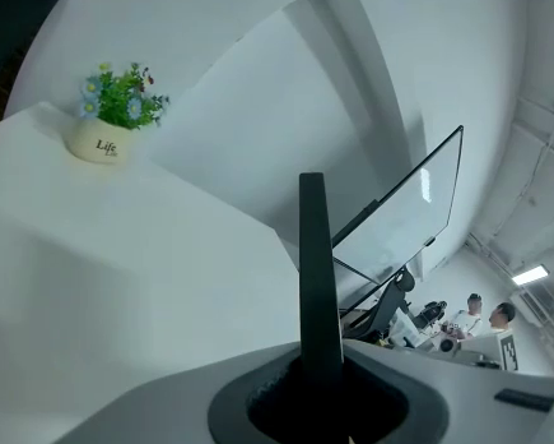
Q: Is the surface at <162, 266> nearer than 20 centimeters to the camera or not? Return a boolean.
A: false
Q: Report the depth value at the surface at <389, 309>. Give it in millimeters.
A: The camera is 1258 millimeters from the surface at <389, 309>.
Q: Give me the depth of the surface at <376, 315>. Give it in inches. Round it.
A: Maybe 45 inches.
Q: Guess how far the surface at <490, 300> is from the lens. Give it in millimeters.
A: Roughly 2389 millimeters.
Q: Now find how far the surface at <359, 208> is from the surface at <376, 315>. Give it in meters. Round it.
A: 0.78 meters
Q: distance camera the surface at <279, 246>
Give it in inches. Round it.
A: Close to 28 inches.
